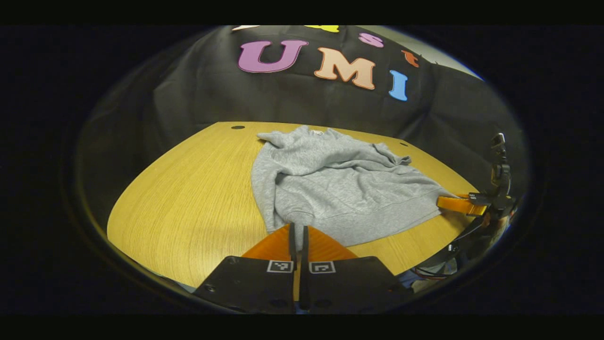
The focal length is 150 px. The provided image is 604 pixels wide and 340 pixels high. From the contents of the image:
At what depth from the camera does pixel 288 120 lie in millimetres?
767

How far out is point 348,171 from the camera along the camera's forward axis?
0.32m

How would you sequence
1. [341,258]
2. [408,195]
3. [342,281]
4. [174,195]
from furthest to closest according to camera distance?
1. [408,195]
2. [174,195]
3. [341,258]
4. [342,281]

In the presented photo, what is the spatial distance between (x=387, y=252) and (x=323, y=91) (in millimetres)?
795

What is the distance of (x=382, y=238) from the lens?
16.8cm

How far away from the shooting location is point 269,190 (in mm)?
208

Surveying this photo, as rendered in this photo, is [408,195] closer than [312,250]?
No

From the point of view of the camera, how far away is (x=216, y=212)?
0.576 feet

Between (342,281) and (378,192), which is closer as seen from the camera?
(342,281)

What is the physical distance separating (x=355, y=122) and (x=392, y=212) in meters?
0.69

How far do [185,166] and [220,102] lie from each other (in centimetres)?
56.7

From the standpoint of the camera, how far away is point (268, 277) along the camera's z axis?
6.2 centimetres

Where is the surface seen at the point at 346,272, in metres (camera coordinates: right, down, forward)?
(0.025, 0.063, 0.066)

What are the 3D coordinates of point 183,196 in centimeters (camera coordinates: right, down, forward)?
(-18.8, 4.0, 18.3)

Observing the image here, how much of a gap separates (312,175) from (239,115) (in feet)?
2.15

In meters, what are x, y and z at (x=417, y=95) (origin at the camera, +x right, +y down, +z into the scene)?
(0.734, -0.569, 0.617)

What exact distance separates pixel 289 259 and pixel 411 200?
26.3 centimetres

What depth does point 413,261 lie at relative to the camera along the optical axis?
5.02 inches

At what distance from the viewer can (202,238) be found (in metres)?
0.14

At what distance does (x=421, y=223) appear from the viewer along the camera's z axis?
0.19 meters

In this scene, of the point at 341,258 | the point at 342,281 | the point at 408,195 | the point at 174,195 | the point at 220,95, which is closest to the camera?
the point at 342,281

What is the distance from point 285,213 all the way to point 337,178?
14.6cm
